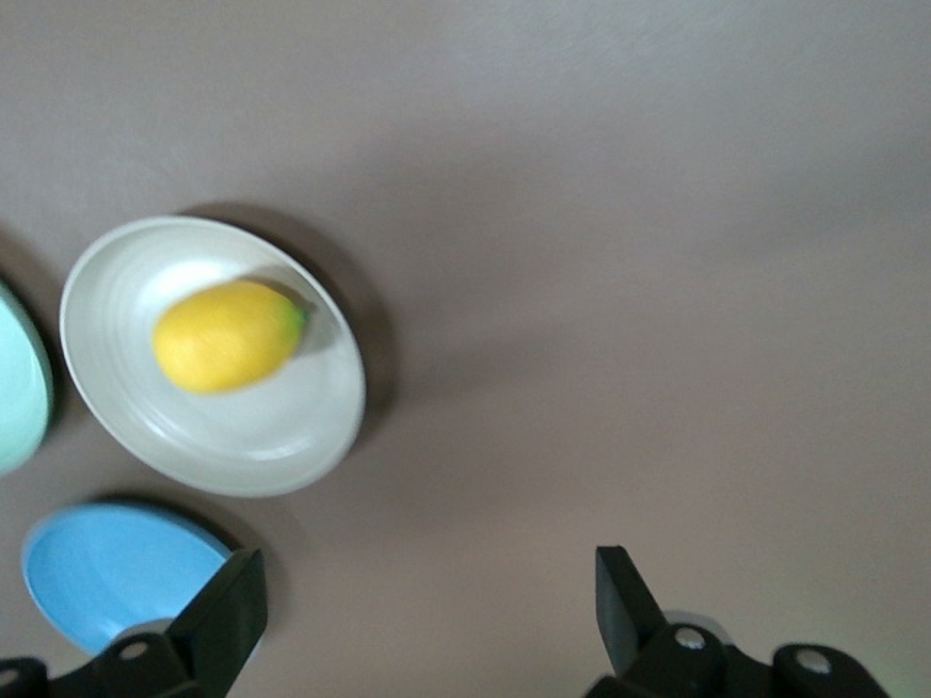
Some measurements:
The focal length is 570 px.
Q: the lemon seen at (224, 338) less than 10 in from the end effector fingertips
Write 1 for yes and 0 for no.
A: 1
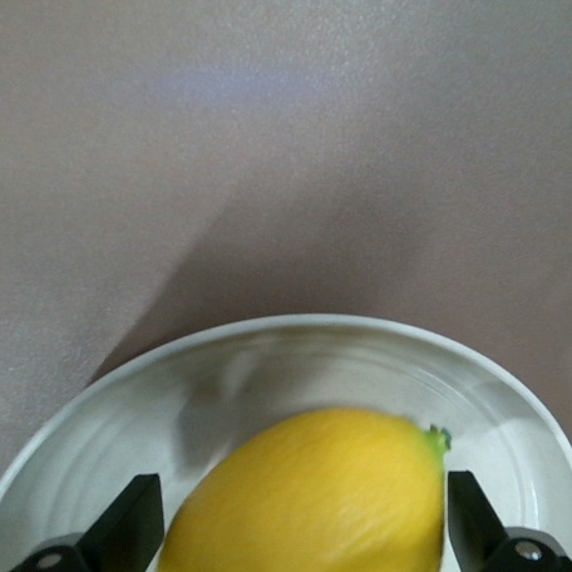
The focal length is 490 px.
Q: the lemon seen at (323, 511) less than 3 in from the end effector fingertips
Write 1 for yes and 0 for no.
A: 1
